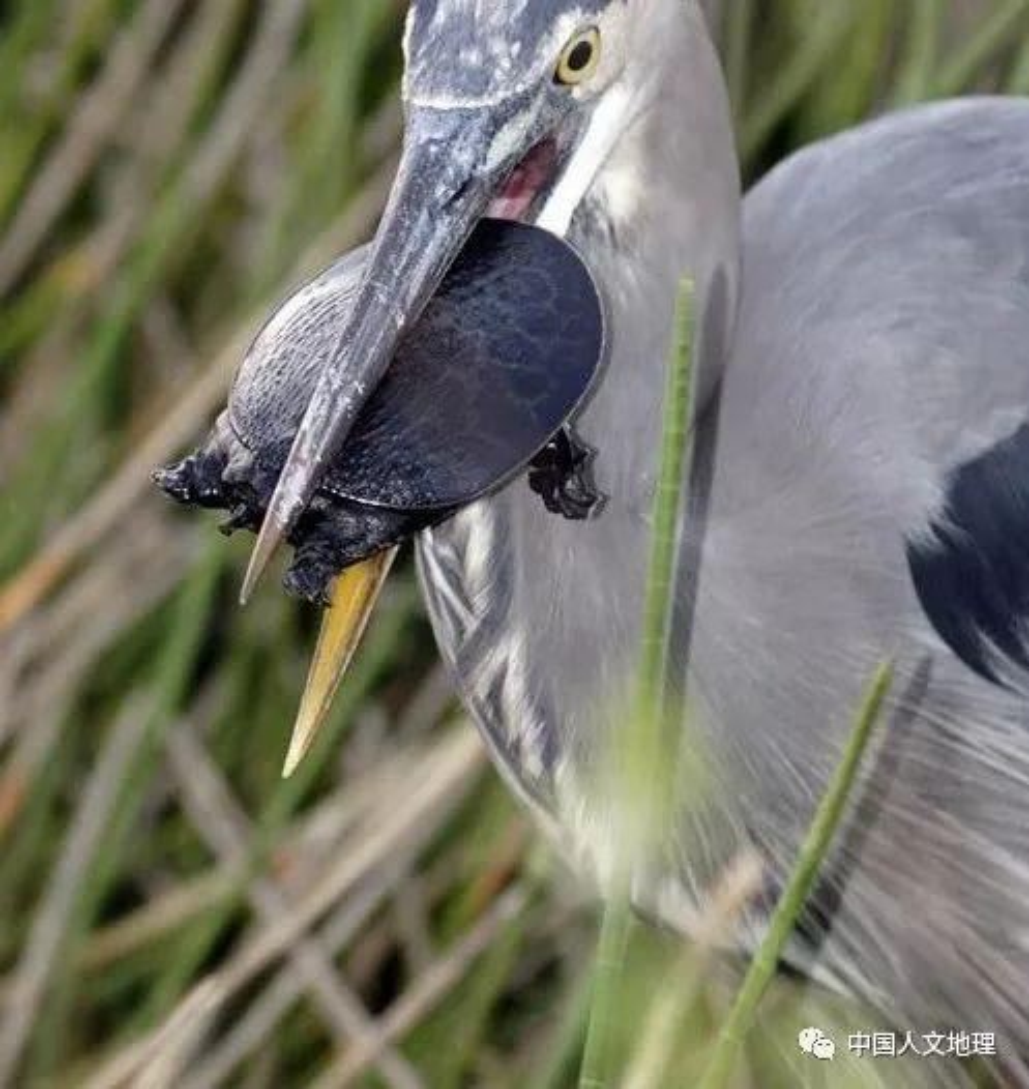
Give your best guess for how wide the turtle shell is. No need to be exact. Tell me briefly.
It's about 0.06 m across.

Need to know how long the turtle shell is before moving on. No need to be exact. Tell me briefly.
That's around 0.09 m.

Depth reading at the turtle shell? No need to be exact. Tell me briefly.
I'd estimate 0.89 m.

